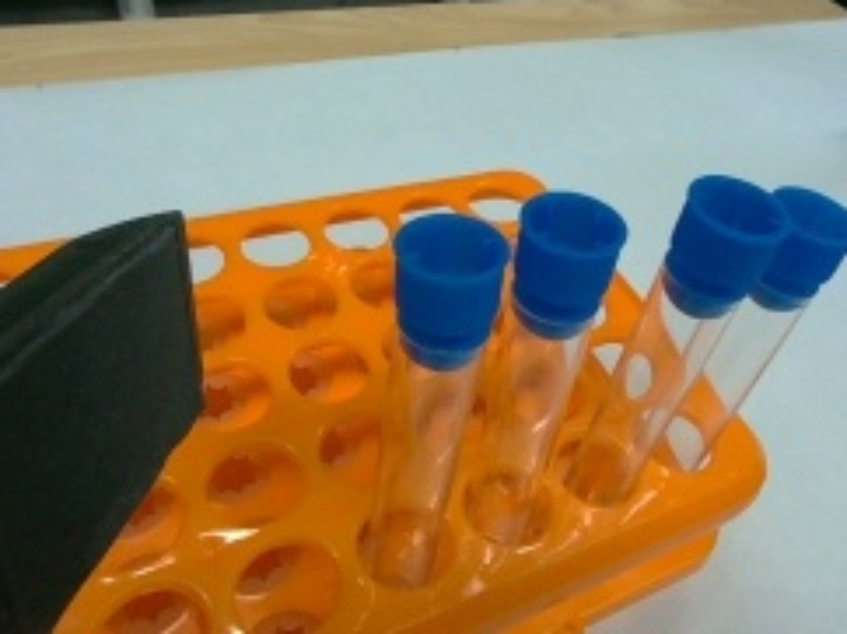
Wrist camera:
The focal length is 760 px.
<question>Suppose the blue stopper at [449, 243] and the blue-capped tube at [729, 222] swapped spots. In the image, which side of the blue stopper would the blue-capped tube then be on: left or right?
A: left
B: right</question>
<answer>A</answer>
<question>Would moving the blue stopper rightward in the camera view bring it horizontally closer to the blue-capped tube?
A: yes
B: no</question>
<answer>A</answer>
